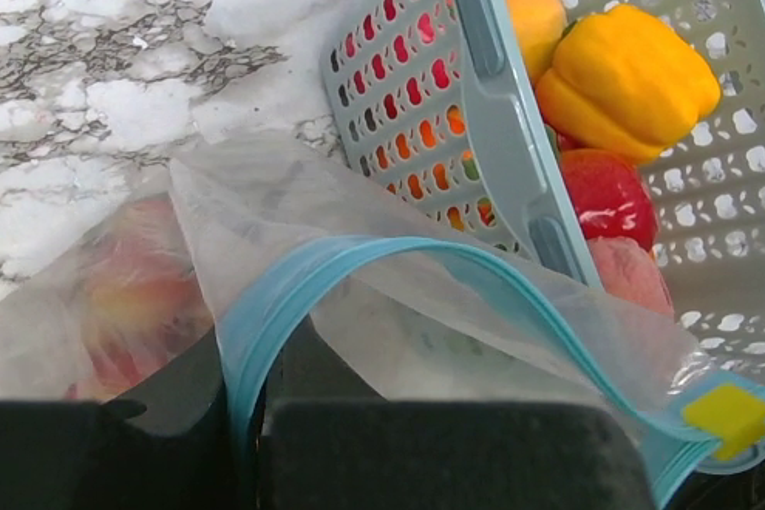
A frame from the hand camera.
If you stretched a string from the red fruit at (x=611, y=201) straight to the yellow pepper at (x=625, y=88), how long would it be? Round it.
6 centimeters.

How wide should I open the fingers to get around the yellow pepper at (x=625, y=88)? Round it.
8 centimeters.

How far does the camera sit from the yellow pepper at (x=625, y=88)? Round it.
31 centimeters.

